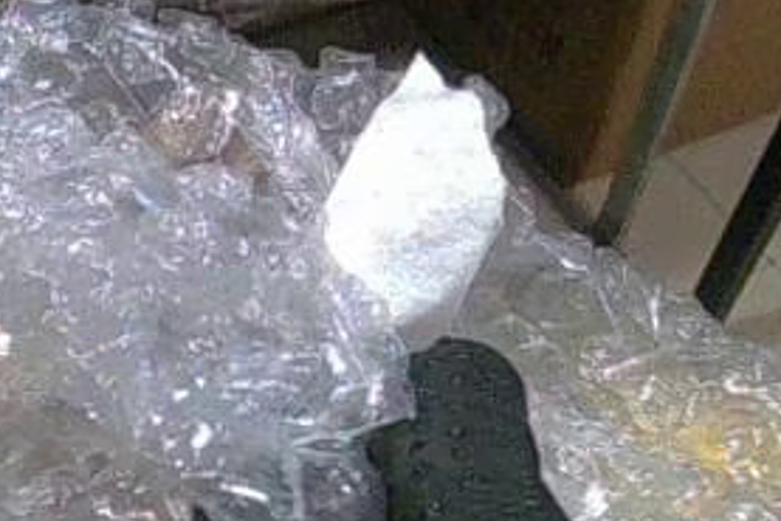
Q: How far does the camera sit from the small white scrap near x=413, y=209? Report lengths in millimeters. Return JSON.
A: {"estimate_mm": 87}
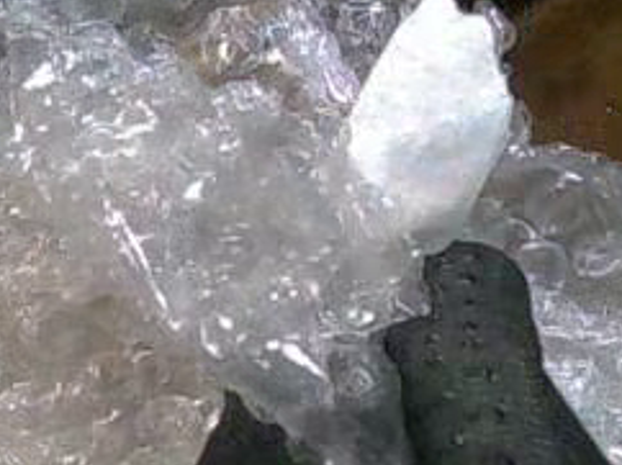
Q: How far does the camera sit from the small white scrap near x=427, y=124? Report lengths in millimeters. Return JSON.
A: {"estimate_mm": 83}
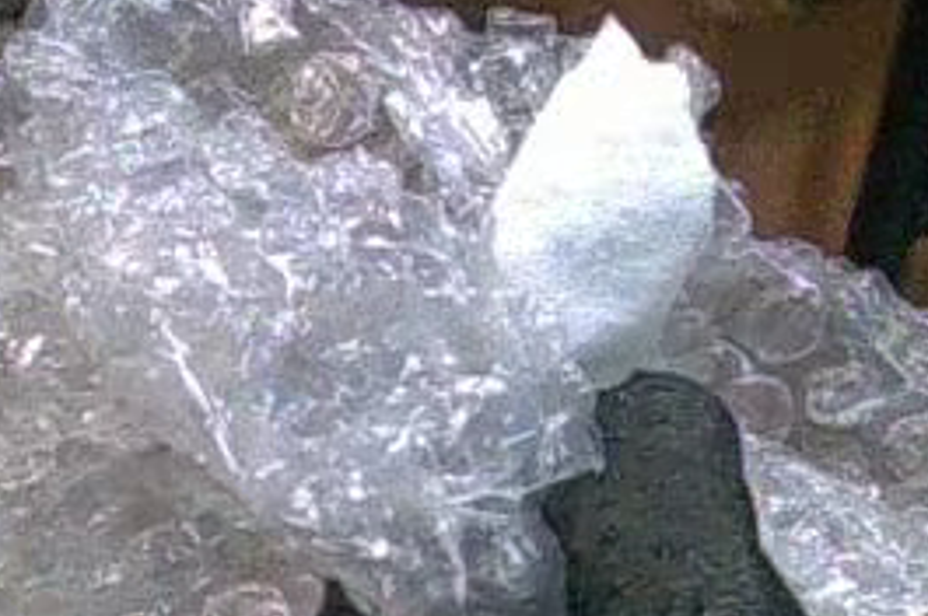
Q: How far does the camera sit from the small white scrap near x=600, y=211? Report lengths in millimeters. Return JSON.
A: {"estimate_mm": 86}
